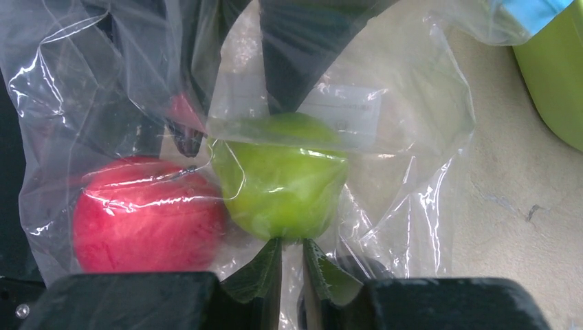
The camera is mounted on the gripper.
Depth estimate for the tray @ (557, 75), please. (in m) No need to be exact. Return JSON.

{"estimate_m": 0.15}

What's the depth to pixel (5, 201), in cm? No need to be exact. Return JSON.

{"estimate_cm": 21}

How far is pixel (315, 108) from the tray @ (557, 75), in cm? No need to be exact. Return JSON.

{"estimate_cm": 13}

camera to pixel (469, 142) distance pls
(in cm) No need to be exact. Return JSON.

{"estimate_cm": 20}

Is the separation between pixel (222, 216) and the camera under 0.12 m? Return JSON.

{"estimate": false}

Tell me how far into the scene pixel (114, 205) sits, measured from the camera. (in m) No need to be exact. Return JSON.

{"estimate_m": 0.14}

